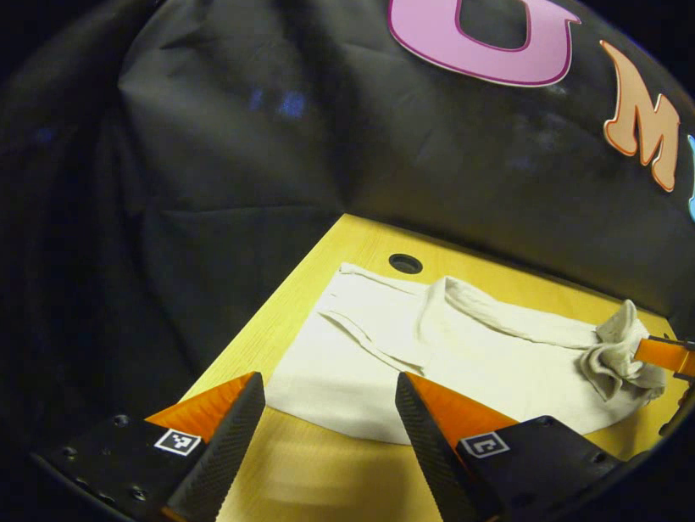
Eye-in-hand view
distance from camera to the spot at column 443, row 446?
I'd estimate 7.7cm.
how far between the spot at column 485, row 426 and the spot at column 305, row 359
That's roughly 16.7cm.
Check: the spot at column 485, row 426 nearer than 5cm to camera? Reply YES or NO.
NO
